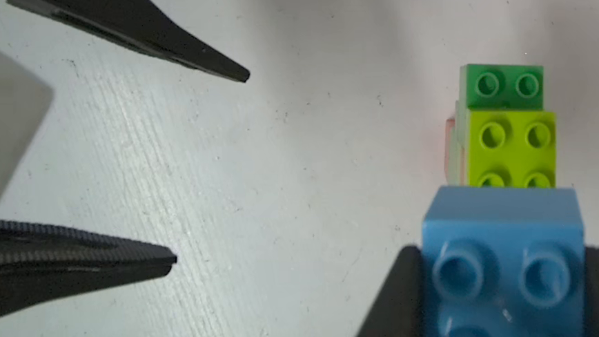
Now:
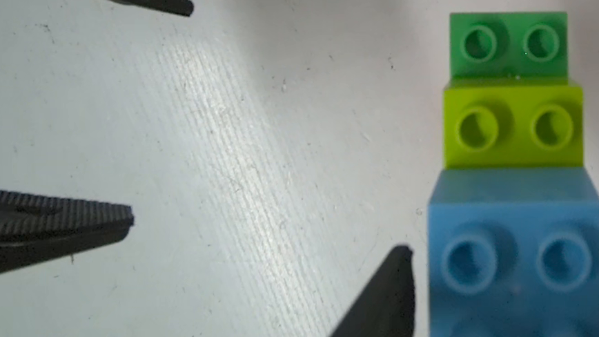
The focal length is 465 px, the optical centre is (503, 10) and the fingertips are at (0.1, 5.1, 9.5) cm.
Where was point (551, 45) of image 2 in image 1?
[533, 87]
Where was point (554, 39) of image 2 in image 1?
[535, 83]
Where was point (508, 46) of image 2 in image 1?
[505, 87]
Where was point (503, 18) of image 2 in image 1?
[502, 68]
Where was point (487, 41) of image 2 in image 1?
[492, 83]
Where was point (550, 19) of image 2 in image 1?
[533, 70]
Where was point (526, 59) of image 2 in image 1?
[517, 95]
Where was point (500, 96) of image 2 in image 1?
[506, 116]
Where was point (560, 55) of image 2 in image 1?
[538, 94]
